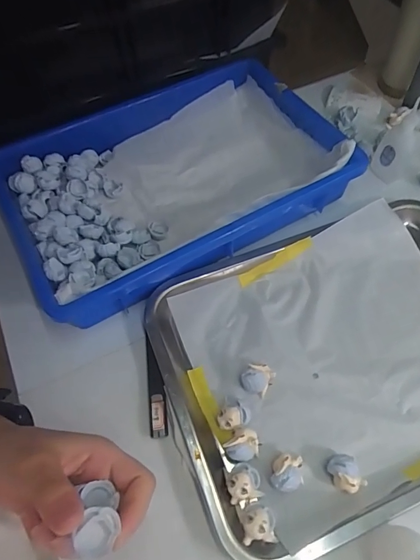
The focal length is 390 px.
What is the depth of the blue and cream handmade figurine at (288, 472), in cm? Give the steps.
Edge pixels: (286, 453), (286, 492)
True size ≈ 3.1 cm
Size in the image = 492 - 453 = 39 px
Depth = focal length × true size / size in the image = 390 × 3.1 / 39 = 31.0 cm
